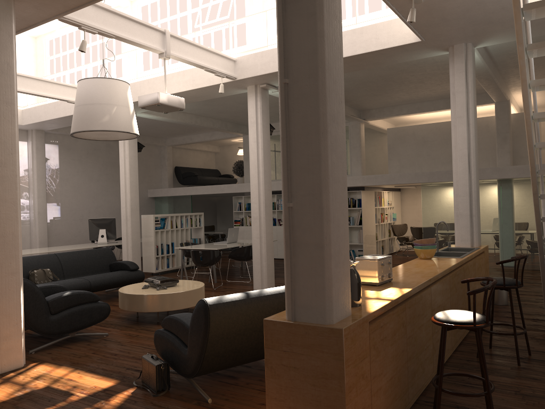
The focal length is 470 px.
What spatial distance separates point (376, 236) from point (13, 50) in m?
13.6

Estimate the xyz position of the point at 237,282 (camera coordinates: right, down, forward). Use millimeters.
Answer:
(-968, 2133, 12914)

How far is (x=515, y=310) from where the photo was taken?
8696 mm

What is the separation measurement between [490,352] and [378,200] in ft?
38.0

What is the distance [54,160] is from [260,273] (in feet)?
34.3

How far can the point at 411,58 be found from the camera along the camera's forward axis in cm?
972

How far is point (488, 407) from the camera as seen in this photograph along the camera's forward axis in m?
4.50

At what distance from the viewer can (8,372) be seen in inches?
242

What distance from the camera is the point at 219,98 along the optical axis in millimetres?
14106

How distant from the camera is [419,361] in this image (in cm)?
495

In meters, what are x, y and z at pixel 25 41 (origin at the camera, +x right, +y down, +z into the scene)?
(-8.74, -5.77, 16.69)

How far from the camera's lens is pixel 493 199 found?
14.0 meters

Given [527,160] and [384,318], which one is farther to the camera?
[527,160]

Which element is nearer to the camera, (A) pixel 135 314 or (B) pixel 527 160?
(A) pixel 135 314

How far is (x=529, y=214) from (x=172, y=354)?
38.9 feet

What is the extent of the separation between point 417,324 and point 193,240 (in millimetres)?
11937

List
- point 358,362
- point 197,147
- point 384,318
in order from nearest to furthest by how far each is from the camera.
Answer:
point 358,362, point 384,318, point 197,147

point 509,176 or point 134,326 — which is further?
point 509,176

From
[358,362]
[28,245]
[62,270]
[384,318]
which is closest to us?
[358,362]

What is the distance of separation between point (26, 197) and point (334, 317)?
1595 cm

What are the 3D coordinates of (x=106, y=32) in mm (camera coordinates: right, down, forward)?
(-2753, -2850, 7836)

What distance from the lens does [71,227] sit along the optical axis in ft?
59.1

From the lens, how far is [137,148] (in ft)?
46.8
